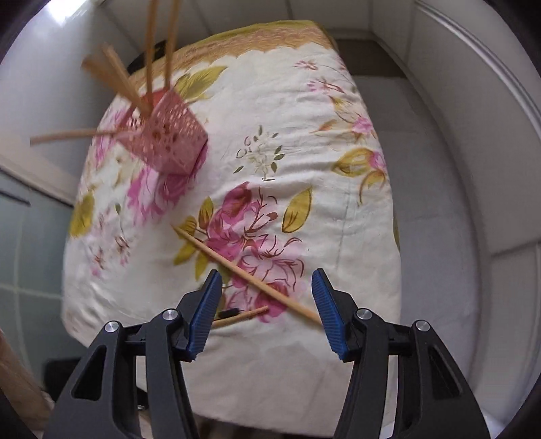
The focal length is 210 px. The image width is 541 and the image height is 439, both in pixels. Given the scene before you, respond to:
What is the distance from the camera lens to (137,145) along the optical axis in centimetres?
18.5

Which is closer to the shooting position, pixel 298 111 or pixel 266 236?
pixel 266 236

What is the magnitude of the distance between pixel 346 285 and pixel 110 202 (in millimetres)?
374

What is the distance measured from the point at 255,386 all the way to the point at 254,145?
0.872 feet

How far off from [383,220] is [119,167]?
42.1 cm

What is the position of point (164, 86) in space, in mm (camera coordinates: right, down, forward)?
(-109, -145, 166)

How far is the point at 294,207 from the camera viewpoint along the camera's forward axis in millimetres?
201

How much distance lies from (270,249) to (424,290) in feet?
1.502

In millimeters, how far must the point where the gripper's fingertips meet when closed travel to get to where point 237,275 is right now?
74

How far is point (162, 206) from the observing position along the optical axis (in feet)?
0.816

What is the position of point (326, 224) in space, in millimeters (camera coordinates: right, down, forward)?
(55, 1, 187)

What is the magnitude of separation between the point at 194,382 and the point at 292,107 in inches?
14.01

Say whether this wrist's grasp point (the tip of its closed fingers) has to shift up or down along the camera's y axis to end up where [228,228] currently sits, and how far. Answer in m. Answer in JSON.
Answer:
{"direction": "up", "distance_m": 0.032}

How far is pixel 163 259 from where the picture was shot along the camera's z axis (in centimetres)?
22.5

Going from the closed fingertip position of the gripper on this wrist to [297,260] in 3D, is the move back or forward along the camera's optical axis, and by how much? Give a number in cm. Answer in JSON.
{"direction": "forward", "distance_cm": 5.6}

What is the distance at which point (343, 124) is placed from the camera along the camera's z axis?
0.701 feet

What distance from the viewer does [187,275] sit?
8.29 inches

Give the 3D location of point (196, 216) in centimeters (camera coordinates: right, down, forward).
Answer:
(-8.1, -0.8, 22.9)

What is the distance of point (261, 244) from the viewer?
199mm

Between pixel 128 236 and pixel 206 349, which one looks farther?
pixel 128 236

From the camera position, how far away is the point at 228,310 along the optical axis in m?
0.188

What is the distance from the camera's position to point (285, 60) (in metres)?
0.279

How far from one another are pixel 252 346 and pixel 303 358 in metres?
0.049

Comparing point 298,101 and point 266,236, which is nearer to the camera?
point 266,236

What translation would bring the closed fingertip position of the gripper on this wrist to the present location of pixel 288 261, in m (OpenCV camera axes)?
(0.019, -0.001, 0.058)
